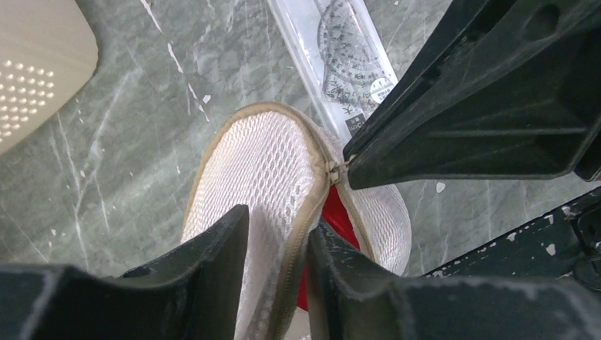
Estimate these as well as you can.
Which sits in front relative to the camera, point (x=79, y=137) or point (x=427, y=99)?
Point (x=427, y=99).

How much farther off is point (x=11, y=28) than point (x=114, y=306)?
0.166m.

For my depth test, please say which of point (x=28, y=167) and point (x=461, y=159) is the farther object.
Point (x=28, y=167).

the depth at point (x=476, y=202)?
0.333m.

How far apart, point to point, are point (x=114, y=306) and point (x=11, y=28)?
0.255m.

